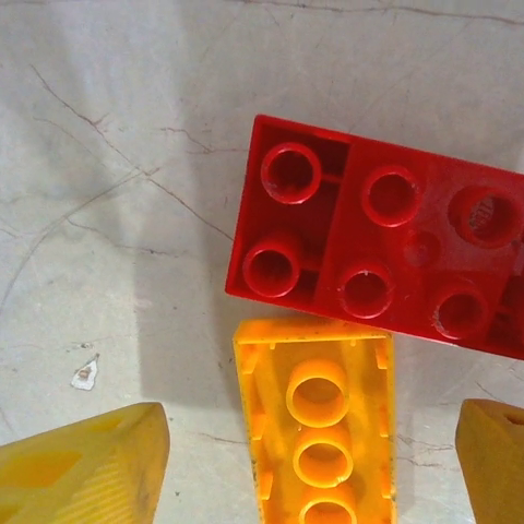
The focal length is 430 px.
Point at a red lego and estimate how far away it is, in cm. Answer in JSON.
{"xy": [425, 257], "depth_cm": 7.1}
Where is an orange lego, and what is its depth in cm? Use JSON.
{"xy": [316, 415], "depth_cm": 9.1}
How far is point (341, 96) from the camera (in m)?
0.08
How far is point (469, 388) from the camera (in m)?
0.10
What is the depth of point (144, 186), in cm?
9.2
